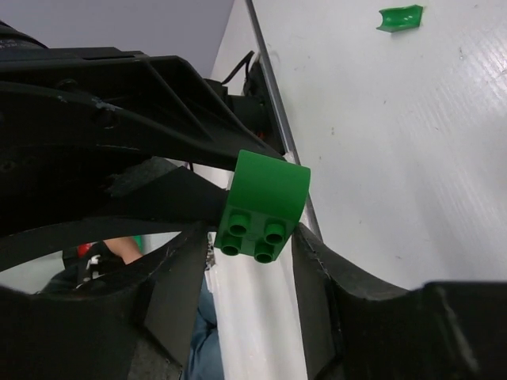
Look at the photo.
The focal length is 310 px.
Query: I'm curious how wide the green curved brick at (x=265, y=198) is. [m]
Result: 0.031 m
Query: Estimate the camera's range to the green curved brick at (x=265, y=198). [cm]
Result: 12.6 cm
